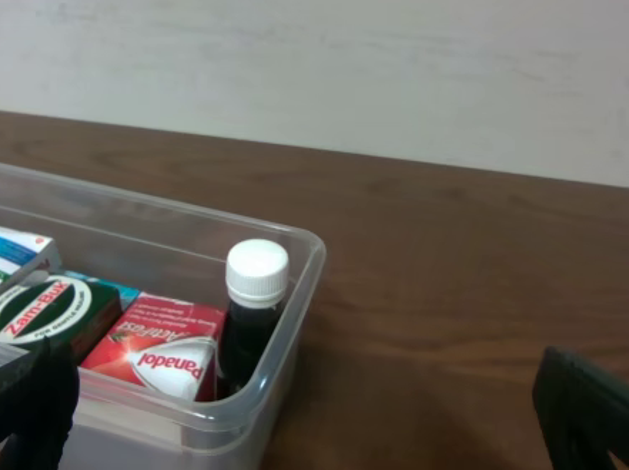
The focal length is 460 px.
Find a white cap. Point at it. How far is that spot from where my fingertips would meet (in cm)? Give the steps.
Where the fingertips would meet: at (304, 381), depth: about 9.5 cm
White cap: at (257, 257), depth: about 21.6 cm
Forward = object depth - fingertip depth = 21.6 - 9.5 = 12.1 cm
Right of the fingertips: about -2.2 cm
Down from the fingertips: about -1.4 cm
Distance = sqrt(forward^2 + right^2 + down^2) = sqrt(12.1^2 + (-2.2)^2 + (-1.4)^2) = 12.4 cm
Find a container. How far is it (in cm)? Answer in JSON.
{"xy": [143, 241], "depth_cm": 30.9}
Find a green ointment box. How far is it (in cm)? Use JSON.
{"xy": [63, 308], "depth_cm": 26.0}
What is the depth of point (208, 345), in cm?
26.3
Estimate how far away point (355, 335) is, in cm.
33.6
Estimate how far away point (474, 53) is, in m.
0.517
